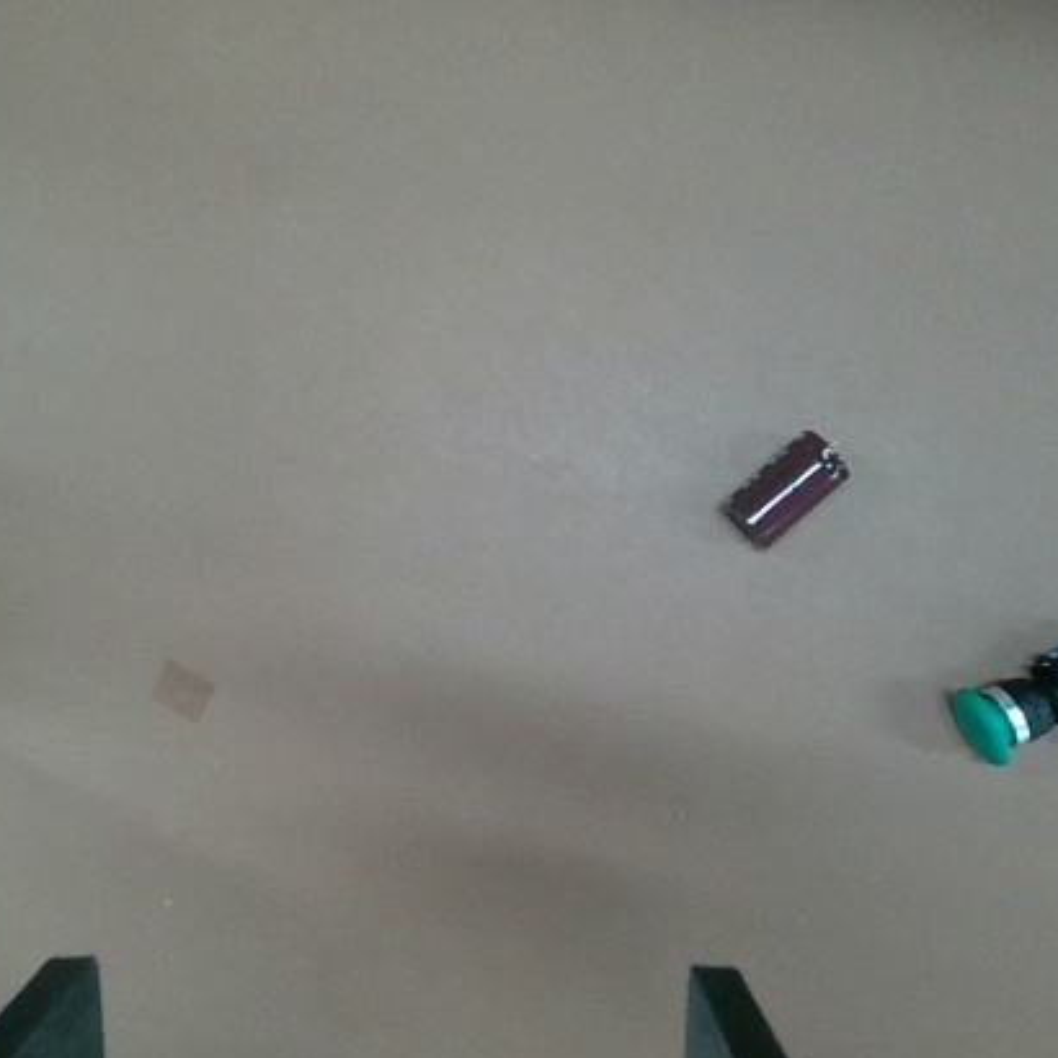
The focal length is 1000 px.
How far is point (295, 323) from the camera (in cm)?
50.8
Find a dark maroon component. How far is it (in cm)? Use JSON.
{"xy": [803, 476], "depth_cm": 45.0}
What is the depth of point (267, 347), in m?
0.512
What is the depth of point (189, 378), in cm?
51.9
